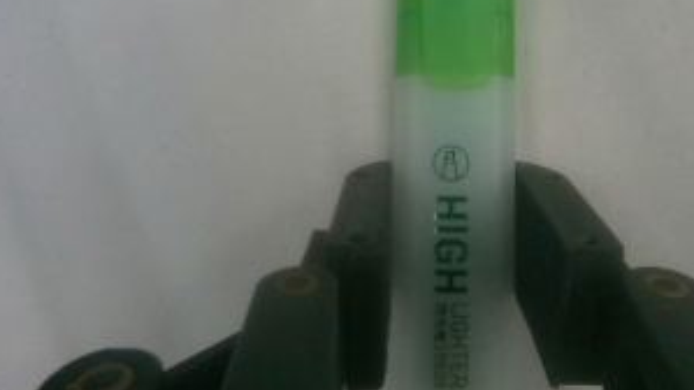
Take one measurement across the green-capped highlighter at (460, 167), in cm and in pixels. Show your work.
Physical span ≈ 2.0 cm
Edges: (392, 166), (511, 168)
Span in the image = sqrt((511 - 392)^2 + (168 - 166)^2) = 119 px
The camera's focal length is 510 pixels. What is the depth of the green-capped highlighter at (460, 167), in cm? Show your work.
Depth = focal length * physical span / span in the image = 510 * 2.0 / 119 = 8.6 cm
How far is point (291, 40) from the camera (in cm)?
12.1
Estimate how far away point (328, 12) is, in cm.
12.0
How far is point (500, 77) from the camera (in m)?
0.083
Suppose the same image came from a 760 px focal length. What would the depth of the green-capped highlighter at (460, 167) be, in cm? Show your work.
Depth = focal length * physical span / span in the image = 760 * 2.0 / 119 = 12.8 cm
